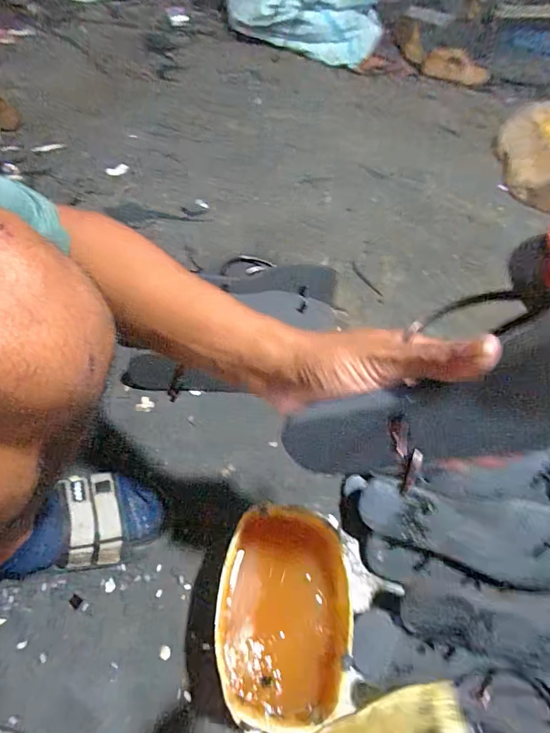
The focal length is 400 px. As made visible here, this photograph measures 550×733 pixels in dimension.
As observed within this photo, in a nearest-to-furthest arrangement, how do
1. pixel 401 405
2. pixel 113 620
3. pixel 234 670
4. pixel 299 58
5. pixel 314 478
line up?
1. pixel 401 405
2. pixel 234 670
3. pixel 113 620
4. pixel 314 478
5. pixel 299 58

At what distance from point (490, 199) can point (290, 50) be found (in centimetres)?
82.9

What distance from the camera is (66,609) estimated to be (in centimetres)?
43.6

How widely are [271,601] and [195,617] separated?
9.8cm

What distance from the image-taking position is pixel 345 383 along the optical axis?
0.238m

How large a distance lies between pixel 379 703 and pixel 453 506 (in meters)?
0.335

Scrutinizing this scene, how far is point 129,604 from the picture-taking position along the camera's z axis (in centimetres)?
45.0

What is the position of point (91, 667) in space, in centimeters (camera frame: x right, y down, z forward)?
(-20.2, 33.0, 41.4)

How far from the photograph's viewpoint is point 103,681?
40.8 cm

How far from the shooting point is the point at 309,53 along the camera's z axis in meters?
1.312

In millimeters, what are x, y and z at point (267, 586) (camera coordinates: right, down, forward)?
(-11, 245, 440)

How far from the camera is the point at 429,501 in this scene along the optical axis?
19.08 inches

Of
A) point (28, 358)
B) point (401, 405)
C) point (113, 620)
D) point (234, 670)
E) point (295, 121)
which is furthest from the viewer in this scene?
point (295, 121)

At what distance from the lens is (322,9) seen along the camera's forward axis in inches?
50.22

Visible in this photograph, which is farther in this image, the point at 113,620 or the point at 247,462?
the point at 247,462

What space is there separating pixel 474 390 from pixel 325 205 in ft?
2.677

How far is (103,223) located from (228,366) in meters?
0.145

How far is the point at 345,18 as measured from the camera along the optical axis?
4.182 ft

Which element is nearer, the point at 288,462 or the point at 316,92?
the point at 288,462

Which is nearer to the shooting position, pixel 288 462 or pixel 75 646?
pixel 75 646

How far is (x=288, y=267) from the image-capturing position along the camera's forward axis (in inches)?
33.17

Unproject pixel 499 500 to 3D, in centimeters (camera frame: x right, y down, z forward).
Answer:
(25.8, 15.7, 48.7)

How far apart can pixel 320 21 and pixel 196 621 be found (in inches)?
65.01
